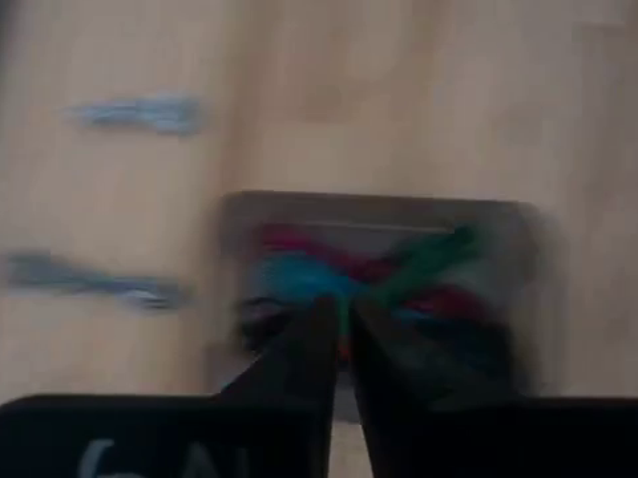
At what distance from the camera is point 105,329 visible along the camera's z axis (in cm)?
34.7

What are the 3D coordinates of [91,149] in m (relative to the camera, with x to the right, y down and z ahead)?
(-0.197, -0.077, 0.365)

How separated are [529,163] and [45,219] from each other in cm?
39.4

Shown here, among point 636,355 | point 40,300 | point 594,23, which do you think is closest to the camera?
point 636,355

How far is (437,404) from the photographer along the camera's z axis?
2.27 inches

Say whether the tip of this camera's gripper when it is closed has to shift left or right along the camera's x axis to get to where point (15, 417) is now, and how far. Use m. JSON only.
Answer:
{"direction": "left", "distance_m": 0.031}

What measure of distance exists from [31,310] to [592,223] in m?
0.446

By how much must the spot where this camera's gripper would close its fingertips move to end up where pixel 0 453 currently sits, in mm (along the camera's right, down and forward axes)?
(-33, -3, -76)

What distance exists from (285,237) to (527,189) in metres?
0.180

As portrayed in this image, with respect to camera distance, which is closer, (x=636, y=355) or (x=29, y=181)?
(x=636, y=355)

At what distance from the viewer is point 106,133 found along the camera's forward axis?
1.195 feet

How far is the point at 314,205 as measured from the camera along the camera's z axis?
0.332 metres

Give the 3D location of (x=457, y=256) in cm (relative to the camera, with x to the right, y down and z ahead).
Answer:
(9.9, 1.3, 31.0)

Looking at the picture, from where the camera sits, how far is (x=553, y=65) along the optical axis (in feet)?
1.039

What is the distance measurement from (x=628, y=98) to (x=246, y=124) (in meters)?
0.280

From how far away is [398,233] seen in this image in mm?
319

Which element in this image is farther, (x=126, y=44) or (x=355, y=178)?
(x=126, y=44)

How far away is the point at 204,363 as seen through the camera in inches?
13.10

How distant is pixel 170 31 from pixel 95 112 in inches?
3.77

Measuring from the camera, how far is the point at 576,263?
30.1 cm

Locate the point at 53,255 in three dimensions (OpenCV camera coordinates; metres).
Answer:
(-0.227, 0.014, 0.360)

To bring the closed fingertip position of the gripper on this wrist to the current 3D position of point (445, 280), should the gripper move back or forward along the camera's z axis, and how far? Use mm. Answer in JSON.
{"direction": "forward", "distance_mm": 199}

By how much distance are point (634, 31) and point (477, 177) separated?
15.1cm

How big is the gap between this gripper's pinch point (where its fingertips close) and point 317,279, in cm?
21.0

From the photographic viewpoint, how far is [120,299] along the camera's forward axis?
0.347 metres

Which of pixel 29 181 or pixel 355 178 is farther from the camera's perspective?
pixel 29 181

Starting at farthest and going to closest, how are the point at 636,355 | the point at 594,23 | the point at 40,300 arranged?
the point at 40,300
the point at 594,23
the point at 636,355
